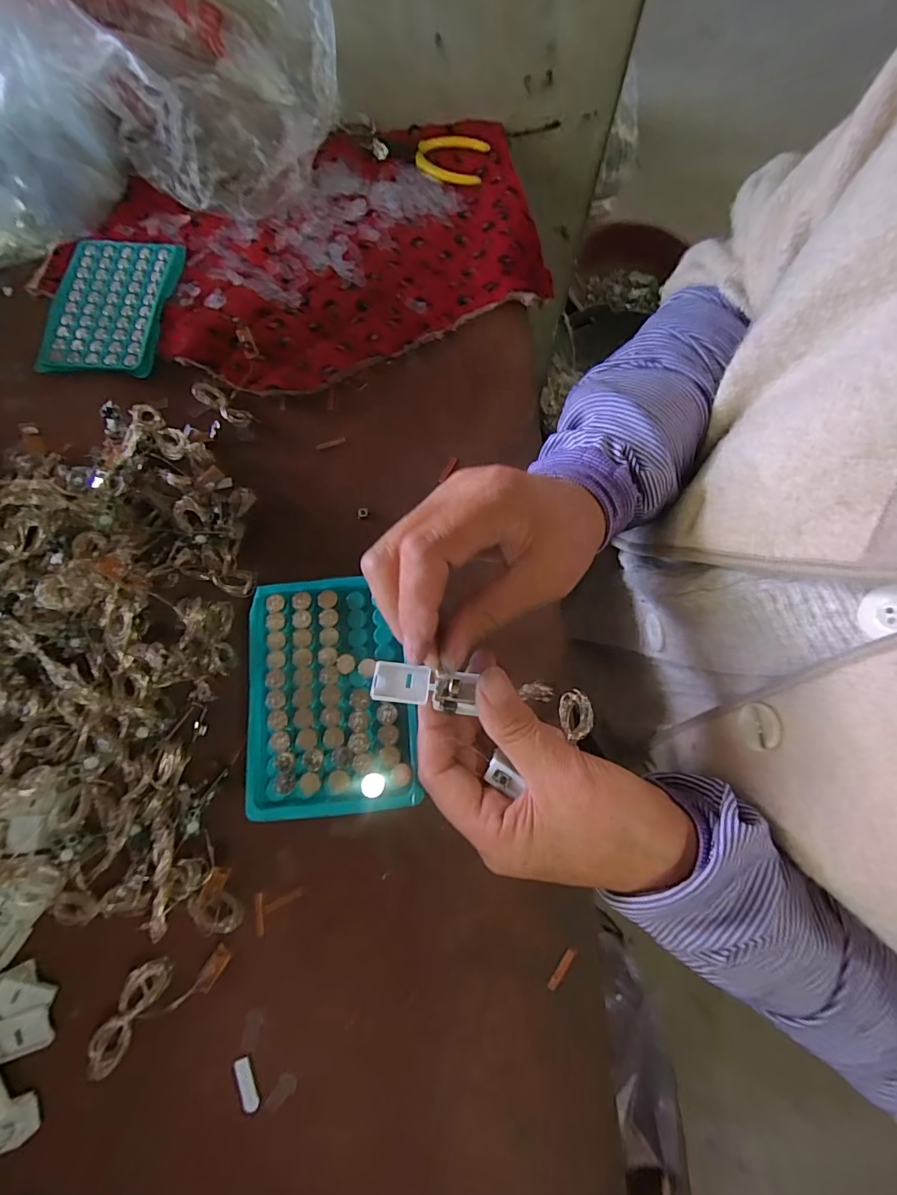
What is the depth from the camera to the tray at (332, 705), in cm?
27.8
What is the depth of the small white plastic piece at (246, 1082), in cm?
25.3
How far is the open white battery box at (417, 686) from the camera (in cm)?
23.4
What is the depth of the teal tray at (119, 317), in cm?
39.1
